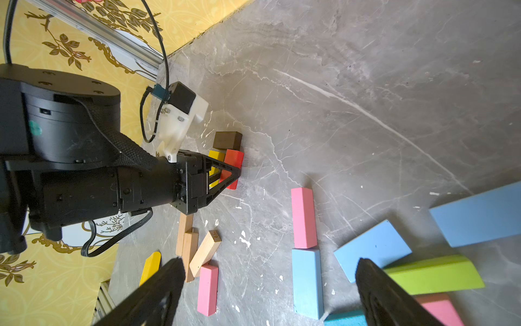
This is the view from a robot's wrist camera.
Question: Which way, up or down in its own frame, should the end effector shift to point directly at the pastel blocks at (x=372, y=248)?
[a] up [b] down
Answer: [b]

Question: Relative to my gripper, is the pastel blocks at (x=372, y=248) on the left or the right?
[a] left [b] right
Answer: [b]

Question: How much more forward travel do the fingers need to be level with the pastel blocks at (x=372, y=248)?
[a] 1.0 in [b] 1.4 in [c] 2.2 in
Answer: [c]

